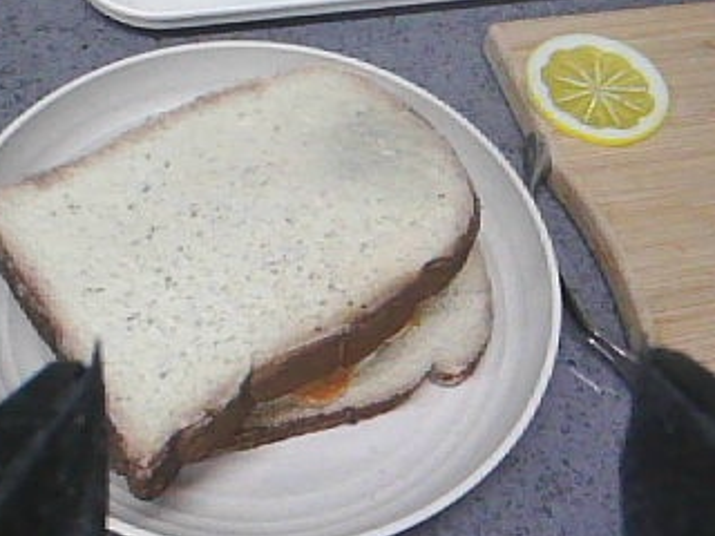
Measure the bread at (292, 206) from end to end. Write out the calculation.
Physical span: about 13.8 cm
Edge pixels: (58, 352), (426, 123)
Span in pixels = sqrt((426 - 58)^2 + (352 - 123)^2) = 433 px
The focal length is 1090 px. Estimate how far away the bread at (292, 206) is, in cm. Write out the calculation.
Distance = focal length * physical span / span in pixels = 1090 * 13.8 / 433 = 34.7 cm
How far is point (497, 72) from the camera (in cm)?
45.8
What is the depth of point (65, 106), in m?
0.39
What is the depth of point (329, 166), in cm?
35.2
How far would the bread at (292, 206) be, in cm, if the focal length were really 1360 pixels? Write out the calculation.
Distance = focal length * physical span / span in pixels = 1360 * 13.8 / 433 = 43.3 cm
